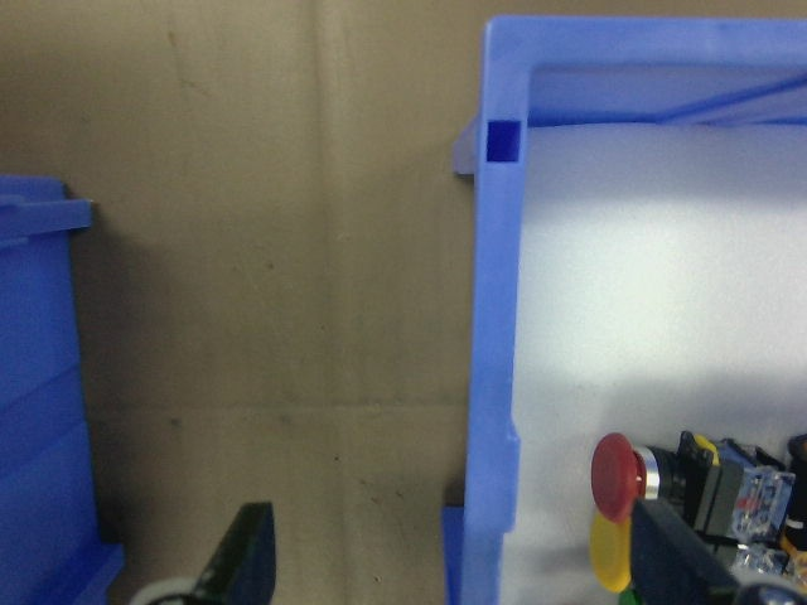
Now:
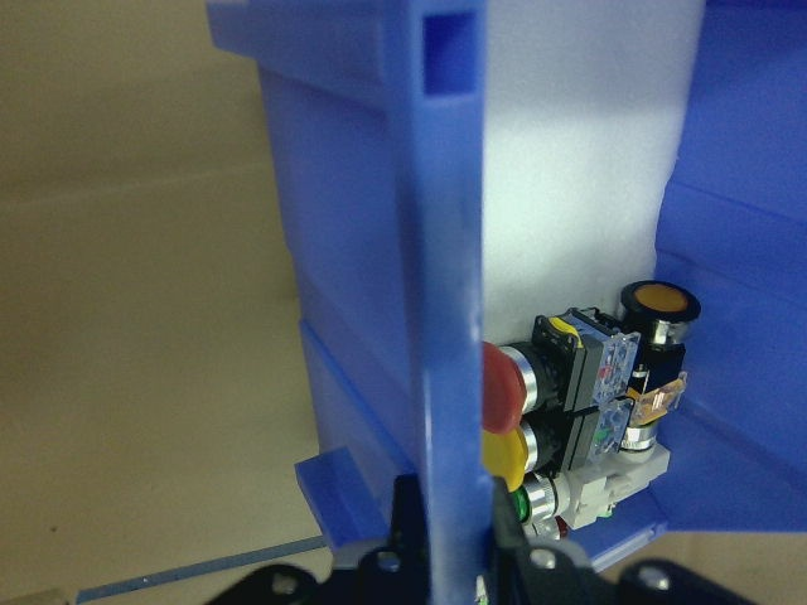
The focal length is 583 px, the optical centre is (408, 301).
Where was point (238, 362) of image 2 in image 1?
out of view
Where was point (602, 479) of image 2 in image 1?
out of view
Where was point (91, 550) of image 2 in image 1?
out of view
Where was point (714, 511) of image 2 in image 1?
out of view
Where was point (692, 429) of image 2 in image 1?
out of view
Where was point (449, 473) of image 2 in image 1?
moved
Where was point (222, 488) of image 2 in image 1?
out of view
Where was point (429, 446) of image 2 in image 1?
moved
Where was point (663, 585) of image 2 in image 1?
on the gripper
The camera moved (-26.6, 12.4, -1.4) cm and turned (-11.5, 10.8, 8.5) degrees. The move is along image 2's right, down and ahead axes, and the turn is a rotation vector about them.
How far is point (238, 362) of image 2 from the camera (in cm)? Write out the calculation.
Match in image 1: out of view, so can't triangulate
Estimated depth ≈ 27.7 cm
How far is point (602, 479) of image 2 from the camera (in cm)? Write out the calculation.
Match in image 1: out of view, so can't triangulate
Estimated depth ≈ 26.9 cm
